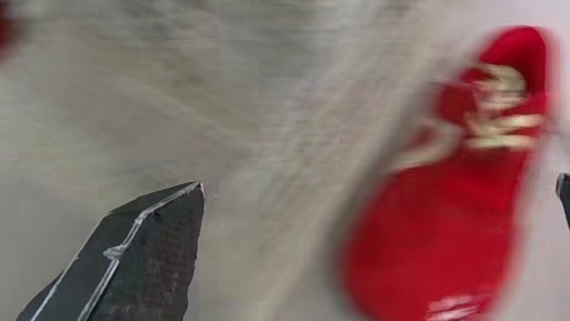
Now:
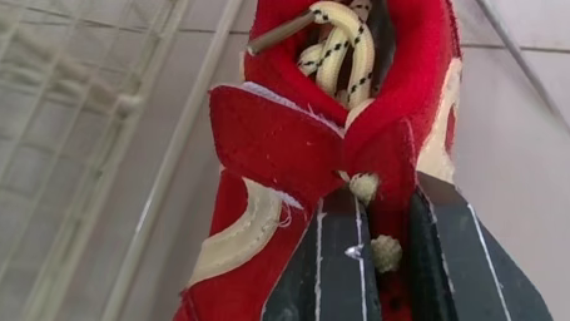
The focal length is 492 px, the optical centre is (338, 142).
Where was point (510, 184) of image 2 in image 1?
[545, 186]
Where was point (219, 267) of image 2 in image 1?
[416, 163]
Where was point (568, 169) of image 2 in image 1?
out of view
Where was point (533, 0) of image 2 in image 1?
[562, 109]
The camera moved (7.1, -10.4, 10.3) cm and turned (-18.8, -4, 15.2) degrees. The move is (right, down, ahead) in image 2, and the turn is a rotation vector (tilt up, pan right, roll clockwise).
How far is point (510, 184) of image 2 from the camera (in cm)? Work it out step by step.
Match in image 1: (545, 186)
Lens distortion: small
With the camera's turn undone = (545, 186) rotated by (18.8, 4, -15.2) degrees = (579, -44)
Disparity in y = -44 − 184 = -228 px
Pixels from centre = -44 − 142 = -186 px
Depth = (focal length × move down − pixels from centre × move ahead) / disparity = (492 × (-10.4) − (-186) × 10.3) / (-228) = (-5116.8 − (-1915.8)) / (-228) = -3201 / (-228) = 14.0 cm
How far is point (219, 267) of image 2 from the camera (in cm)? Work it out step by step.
Match in image 1: (416, 163)
Lens distortion: small
With the camera's turn undone = (416, 163) rotated by (18.8, 4, -15.2) degrees = (437, -29)
Disparity in y = -29 − 267 = -296 px
Pixels from centre = -29 − 142 = -171 px
Depth = (focal length × move down − pixels from centre × move ahead) / disparity = (492 × (-10.4) − (-171) × 10.3) / (-296) = (-5116.8 − (-1761.3)) / (-296) = -3355.5 / (-296) = 11.3 cm
